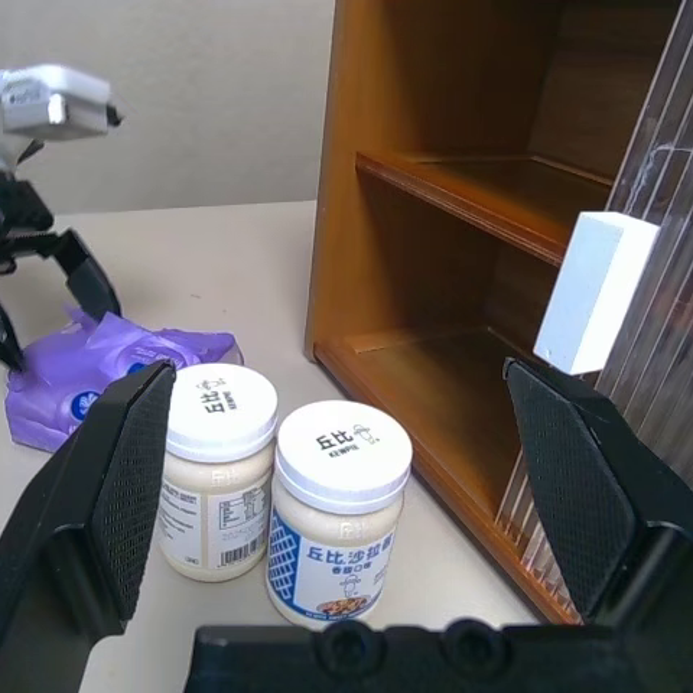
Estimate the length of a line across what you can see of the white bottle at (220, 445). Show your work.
Real span: about 9.9 cm
Edges: (206, 581), (229, 366)
Span in the image = sqrt((229 - 206)^2 + (581 - 366)^2) = 216 px
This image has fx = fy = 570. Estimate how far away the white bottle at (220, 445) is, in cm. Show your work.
Distance = focal length * real span / span in the image = 570 * 9.9 / 216 = 26.1 cm
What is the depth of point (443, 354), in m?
0.429
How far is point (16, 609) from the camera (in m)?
0.060
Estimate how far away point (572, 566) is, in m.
0.082
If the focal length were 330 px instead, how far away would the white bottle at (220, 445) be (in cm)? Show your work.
Distance = focal length * real span / span in the image = 330 * 9.9 / 216 = 15.1 cm
